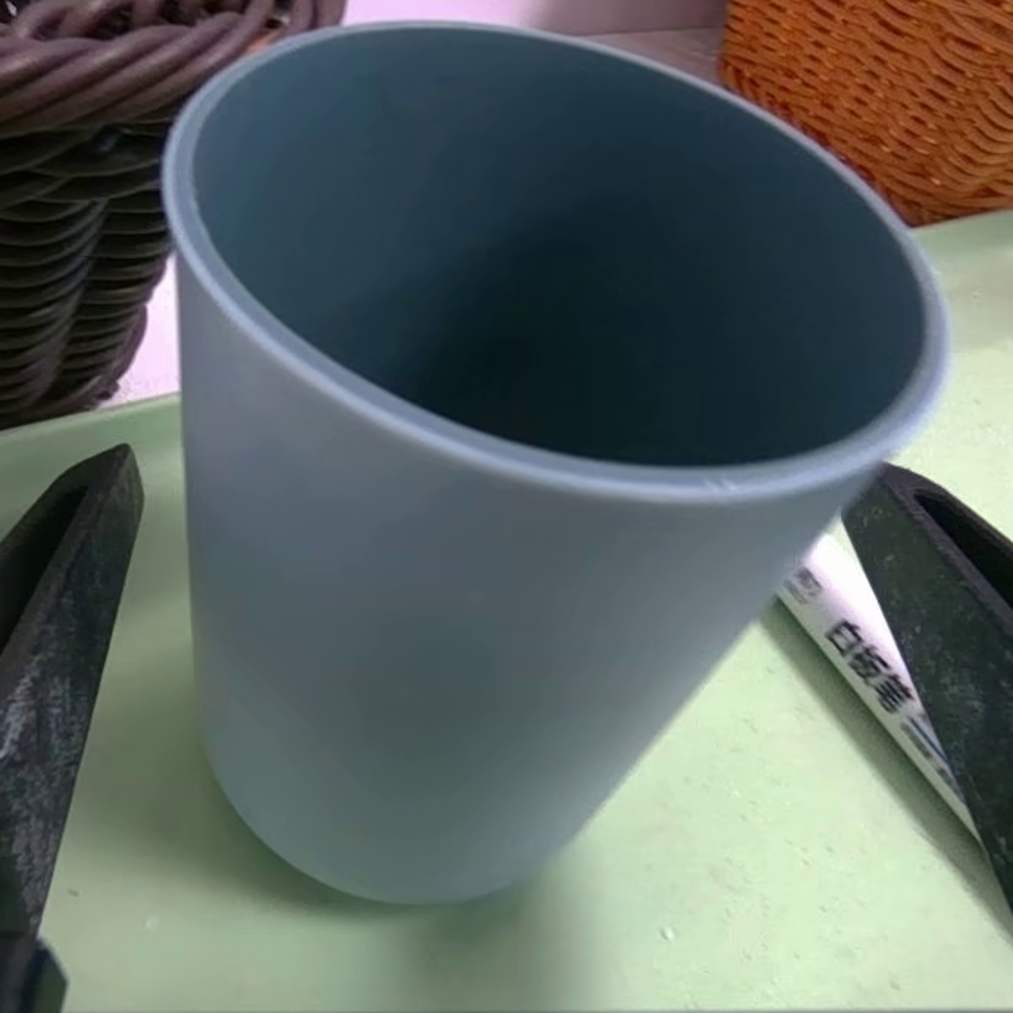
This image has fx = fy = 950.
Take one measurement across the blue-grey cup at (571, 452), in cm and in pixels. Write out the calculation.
Actual size ≈ 6.3 cm
Edges: (188, 478), (915, 430)
Size in pixels = √((915 - 188)² + (478 - 430)²) = 729 px
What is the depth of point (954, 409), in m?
0.256
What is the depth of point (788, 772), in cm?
17.3
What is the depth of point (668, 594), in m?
0.075
